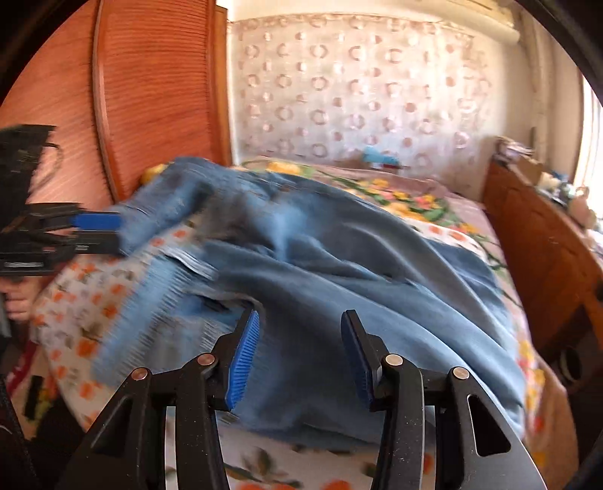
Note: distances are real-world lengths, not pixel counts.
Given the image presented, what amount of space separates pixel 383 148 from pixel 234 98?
1397mm

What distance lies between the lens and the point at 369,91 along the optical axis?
1414mm

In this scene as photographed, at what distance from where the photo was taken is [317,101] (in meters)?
1.603

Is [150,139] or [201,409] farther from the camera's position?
[150,139]

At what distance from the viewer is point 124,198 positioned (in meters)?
0.769

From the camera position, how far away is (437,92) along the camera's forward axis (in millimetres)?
1203

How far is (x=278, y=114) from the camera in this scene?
69.66 inches

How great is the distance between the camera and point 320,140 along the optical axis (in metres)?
1.818

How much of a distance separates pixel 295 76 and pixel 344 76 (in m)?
0.402

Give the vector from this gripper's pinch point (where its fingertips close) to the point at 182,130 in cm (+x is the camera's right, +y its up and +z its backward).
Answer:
(-59.0, 68.3, -82.7)

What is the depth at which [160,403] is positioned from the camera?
61mm

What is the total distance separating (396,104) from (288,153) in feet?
3.424

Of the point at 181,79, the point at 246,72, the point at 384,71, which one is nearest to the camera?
the point at 181,79

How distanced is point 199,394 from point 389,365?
0.063 metres

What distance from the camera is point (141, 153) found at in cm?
78.3

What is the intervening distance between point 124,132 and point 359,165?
1.715 metres

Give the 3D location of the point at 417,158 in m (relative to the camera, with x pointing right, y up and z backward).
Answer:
(0.950, 0.803, -1.598)

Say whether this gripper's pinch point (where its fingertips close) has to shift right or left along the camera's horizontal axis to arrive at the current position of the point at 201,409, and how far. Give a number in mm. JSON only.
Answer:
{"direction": "left", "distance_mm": 29}

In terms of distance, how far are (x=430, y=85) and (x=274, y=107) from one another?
1.313m

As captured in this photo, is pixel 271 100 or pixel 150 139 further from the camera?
pixel 271 100

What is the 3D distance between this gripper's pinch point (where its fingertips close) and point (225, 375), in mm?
64

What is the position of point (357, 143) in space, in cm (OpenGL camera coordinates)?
(48.5, 94.1, -172.9)

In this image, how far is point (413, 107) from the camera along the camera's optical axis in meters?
1.361

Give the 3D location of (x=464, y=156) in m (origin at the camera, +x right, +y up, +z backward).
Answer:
(1.314, 0.807, -1.400)

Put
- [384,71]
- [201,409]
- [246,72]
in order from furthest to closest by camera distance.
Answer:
[246,72], [384,71], [201,409]

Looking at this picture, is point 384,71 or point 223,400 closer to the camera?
point 223,400

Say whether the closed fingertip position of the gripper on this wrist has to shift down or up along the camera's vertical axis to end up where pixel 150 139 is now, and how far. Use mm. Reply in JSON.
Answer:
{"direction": "up", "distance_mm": 569}
